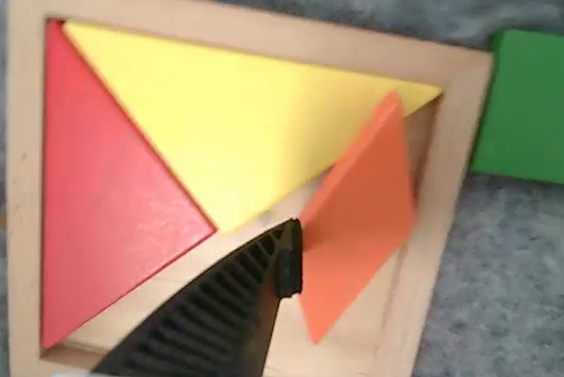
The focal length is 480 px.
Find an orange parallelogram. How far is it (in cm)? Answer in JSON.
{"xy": [355, 216], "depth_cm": 13.4}
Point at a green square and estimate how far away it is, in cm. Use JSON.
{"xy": [558, 106], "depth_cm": 12.2}
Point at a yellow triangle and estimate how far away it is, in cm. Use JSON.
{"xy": [250, 121], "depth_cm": 13.7}
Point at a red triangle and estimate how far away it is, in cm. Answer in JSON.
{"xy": [105, 191], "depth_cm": 14.2}
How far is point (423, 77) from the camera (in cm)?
12.6
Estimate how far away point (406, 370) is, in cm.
14.9
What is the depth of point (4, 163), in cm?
15.2
